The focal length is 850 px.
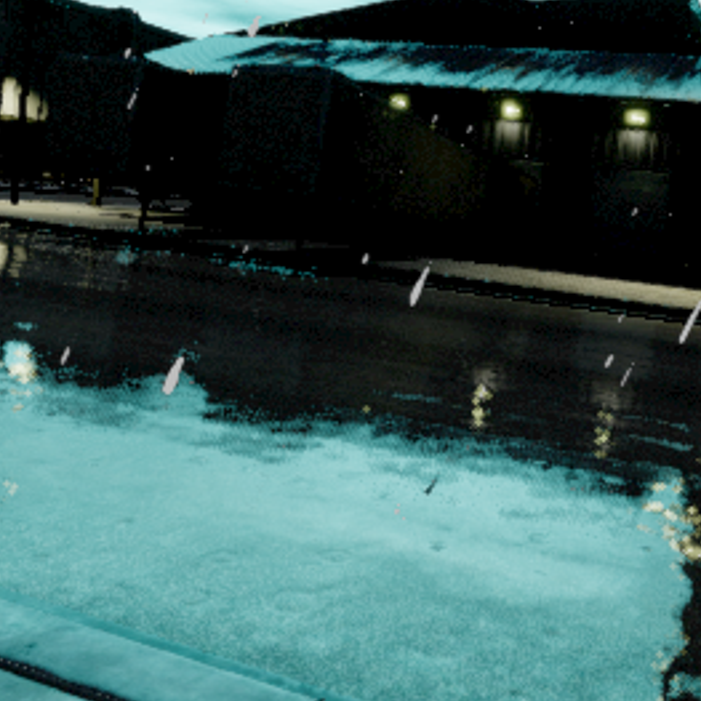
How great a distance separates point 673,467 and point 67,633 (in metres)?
4.93

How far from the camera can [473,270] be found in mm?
21754

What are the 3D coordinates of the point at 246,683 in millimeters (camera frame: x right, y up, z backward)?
(-312, -1121, -3313)

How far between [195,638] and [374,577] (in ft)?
3.31

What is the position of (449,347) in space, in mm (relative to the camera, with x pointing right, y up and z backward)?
(1411, 73, -11837)

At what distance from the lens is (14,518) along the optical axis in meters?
5.49

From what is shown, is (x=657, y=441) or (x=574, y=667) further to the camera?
(x=657, y=441)

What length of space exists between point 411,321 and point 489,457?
7169 millimetres

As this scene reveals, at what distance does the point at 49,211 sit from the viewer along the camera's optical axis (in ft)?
99.4

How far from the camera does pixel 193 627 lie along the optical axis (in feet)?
14.1

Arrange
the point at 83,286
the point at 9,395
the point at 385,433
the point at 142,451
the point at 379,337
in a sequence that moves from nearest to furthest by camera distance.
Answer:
the point at 142,451 → the point at 385,433 → the point at 9,395 → the point at 379,337 → the point at 83,286

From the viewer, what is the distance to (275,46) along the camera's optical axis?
115ft

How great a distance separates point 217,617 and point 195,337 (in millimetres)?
7209

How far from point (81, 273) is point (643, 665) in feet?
47.8

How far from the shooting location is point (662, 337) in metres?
14.4

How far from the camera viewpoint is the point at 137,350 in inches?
406

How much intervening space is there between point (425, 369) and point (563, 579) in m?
5.58

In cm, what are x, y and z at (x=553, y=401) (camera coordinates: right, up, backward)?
(219, -52, -906)

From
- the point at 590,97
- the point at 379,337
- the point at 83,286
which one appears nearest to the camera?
the point at 379,337

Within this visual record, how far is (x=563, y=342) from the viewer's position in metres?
13.0

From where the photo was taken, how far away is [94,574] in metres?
4.82

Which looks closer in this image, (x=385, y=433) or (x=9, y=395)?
(x=385, y=433)

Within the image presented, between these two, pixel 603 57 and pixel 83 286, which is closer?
pixel 83 286
